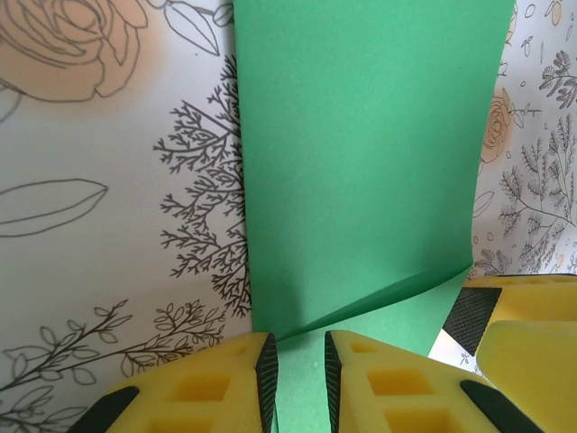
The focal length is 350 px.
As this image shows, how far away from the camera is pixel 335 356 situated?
0.076 meters

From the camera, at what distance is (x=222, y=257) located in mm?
81

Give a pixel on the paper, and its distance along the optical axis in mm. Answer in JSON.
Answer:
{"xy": [360, 153], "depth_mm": 97}

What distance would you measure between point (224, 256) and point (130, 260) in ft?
0.066

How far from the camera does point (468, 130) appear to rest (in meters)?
0.127

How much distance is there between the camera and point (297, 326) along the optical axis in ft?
0.318

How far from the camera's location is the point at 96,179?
6.3 centimetres

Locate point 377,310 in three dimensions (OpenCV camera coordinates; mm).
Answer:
(28, 31, 116)

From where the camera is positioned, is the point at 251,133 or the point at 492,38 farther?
the point at 492,38

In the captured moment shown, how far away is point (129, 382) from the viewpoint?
6.6cm

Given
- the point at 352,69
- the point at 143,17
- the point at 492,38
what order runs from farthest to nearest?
the point at 492,38 → the point at 352,69 → the point at 143,17

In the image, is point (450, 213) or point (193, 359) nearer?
point (193, 359)

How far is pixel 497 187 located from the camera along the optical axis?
153 millimetres

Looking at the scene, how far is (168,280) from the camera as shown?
74 mm

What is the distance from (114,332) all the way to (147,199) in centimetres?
2.7

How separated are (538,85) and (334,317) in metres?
0.143

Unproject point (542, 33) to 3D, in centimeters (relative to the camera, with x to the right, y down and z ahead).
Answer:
(10.8, -7.9, 14.9)
